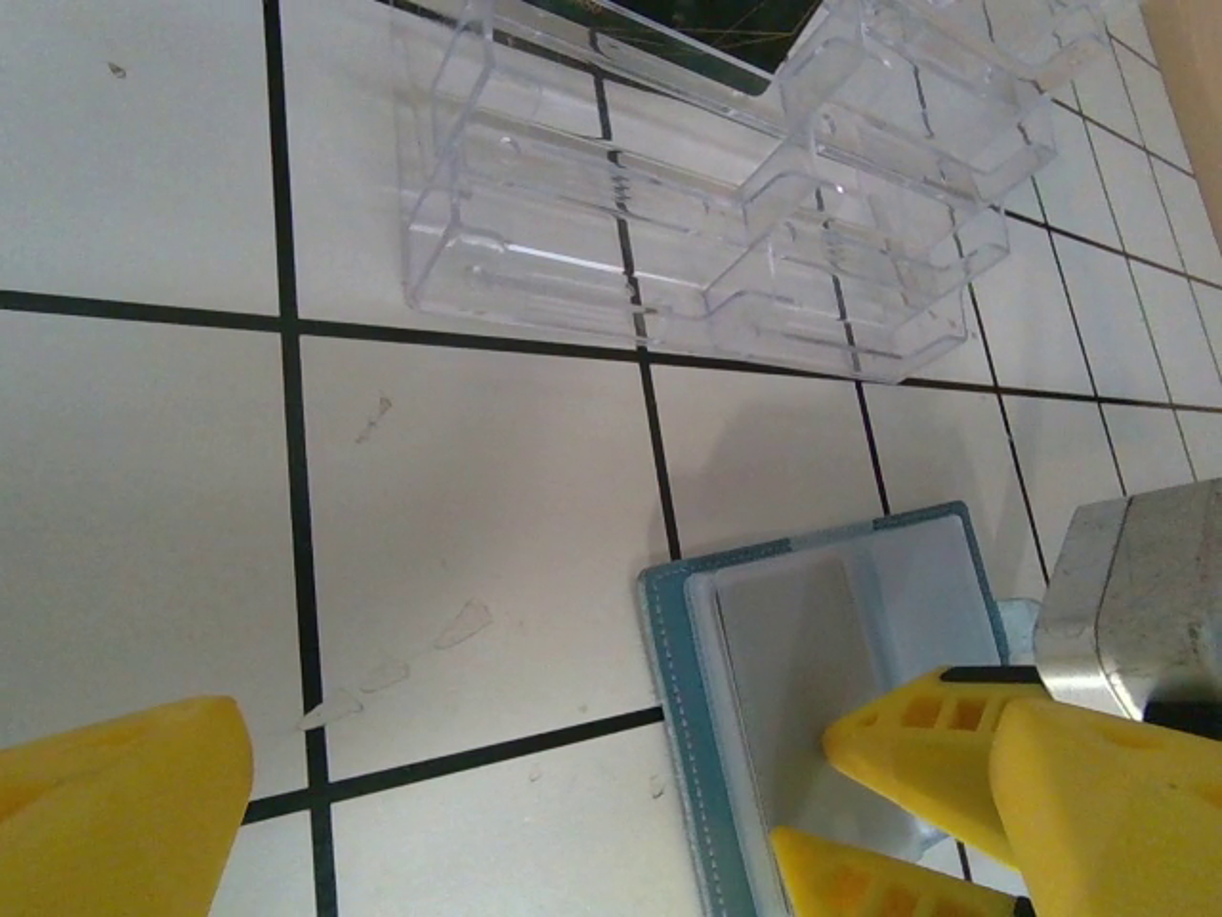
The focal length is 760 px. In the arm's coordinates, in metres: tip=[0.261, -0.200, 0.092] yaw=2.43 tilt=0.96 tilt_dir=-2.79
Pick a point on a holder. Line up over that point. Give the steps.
Holder: pixel (821, 648)
Where the gripper would land: (390, 732)
Error right in the image ≈ 0.122 m
Error up in the image ≈ 0.022 m
Image right, in the arm's axes = (cos(yaw), sin(yaw)) = (cos(2.43), sin(2.43)) = (-0.757, 0.653)
Image up, in the arm's axes = (-sin(yaw), cos(yaw)) = (-0.653, -0.757)
Move = error right × image right + error up × image up = 0.122 × (-0.757, 0.653) + 0.022 × (-0.653, -0.757) = (-0.107, 0.063) m
Target = tip + move = (0.261, -0.200) + (-0.107, 0.063) = (0.154, -0.137) m
Length of the move = √((-0.107)² + 0.063²) = 0.124 m
Lined up to begin with (within 0.02 m)? 0.124 ≥ 0.02, so no
